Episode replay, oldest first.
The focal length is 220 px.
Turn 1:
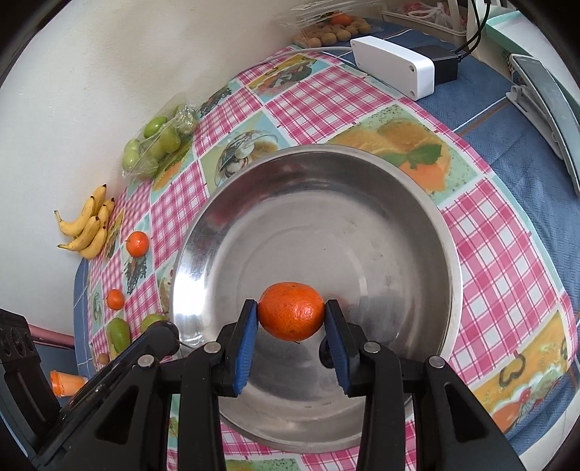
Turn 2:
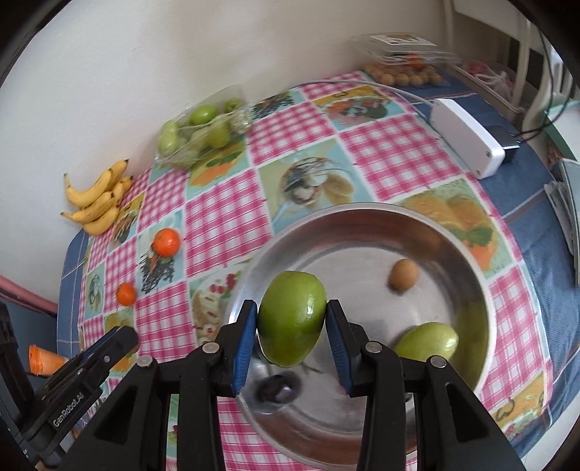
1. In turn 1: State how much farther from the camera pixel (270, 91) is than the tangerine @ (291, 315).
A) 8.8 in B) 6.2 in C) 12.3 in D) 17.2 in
B
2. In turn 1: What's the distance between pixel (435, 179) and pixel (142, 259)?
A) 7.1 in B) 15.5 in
B
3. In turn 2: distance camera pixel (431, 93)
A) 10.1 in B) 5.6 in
A
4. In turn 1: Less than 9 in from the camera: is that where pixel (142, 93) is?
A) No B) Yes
A
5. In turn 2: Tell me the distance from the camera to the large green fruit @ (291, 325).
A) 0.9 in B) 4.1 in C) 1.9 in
B
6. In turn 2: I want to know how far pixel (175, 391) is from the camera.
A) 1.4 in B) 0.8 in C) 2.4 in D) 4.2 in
C
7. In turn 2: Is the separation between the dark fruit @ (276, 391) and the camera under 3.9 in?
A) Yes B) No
B
